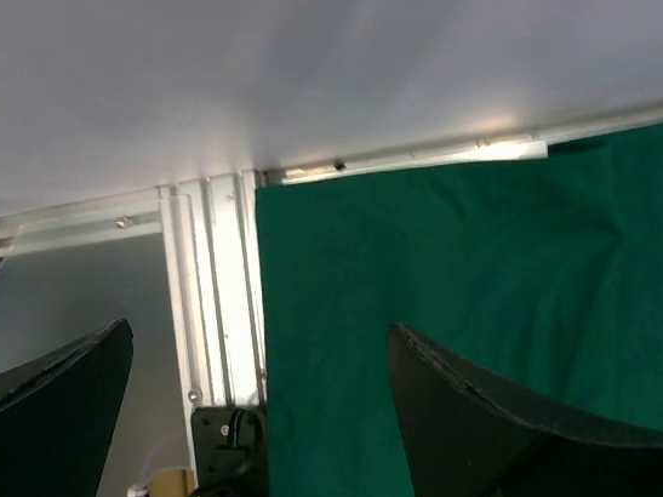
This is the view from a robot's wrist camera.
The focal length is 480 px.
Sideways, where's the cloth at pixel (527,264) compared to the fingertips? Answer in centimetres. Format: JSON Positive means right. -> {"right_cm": 17.5}
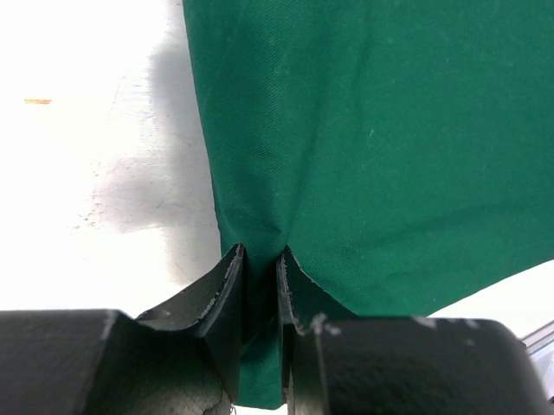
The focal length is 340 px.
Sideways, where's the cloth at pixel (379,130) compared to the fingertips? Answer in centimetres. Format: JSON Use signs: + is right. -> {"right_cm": 6.3}
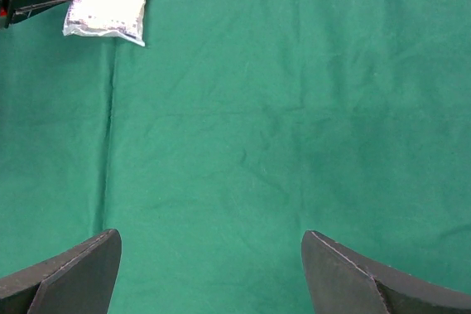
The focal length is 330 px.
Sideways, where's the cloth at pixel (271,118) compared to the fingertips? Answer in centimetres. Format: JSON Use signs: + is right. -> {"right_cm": 6.6}
